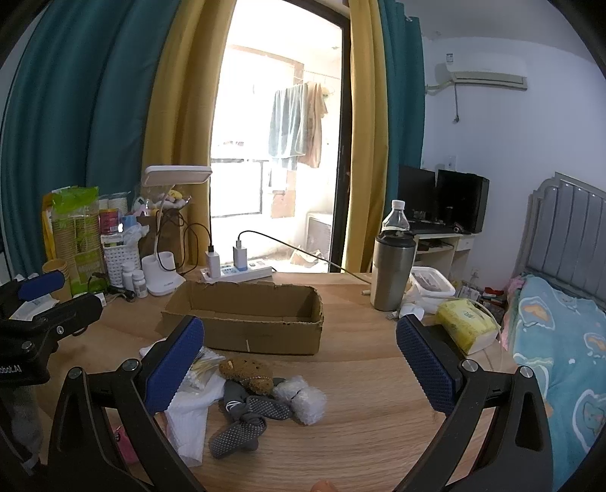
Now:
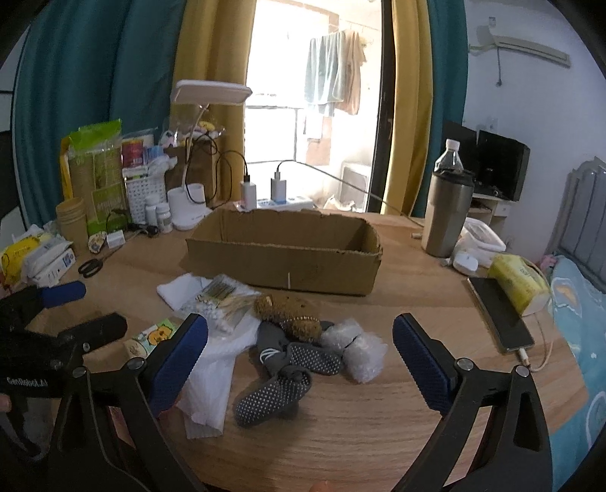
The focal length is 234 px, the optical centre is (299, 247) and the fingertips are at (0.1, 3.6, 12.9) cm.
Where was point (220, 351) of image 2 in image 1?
[194, 404]
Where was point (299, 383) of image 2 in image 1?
[256, 426]
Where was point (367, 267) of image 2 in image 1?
[310, 334]
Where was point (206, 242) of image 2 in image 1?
[177, 315]
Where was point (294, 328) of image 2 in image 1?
[251, 385]
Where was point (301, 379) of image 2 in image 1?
[258, 423]
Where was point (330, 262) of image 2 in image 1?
[278, 331]
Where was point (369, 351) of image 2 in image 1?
[309, 401]
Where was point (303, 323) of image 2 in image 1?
[257, 381]
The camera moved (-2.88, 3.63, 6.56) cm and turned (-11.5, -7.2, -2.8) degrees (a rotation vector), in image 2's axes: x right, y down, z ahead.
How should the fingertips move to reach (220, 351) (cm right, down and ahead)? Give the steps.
Match in image 1: (194, 404)
Lens distortion: too large to triangulate
Estimated depth ~ 18.5 cm
Right of the camera ~ -7.0 cm
Down from the camera ~ 9.3 cm
Offset = (right, down, depth) - fingertips = (-7.0, 9.3, 18.5) - (0.1, 3.6, 12.9) = (-7.1, 5.7, 5.6) cm
Between the fingers? no
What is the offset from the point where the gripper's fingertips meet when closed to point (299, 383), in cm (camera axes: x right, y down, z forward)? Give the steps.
Match in image 1: (256, 426)
Lens distortion: too large to triangulate
Estimated depth ~ 17.6 cm
Right of the camera ~ 0.0 cm
Down from the camera ~ 11.7 cm
Offset = (right, down, depth) - fingertips = (0.0, 11.7, 17.6) - (0.1, 3.6, 12.9) = (-0.1, 8.1, 4.7) cm
Between the fingers? no
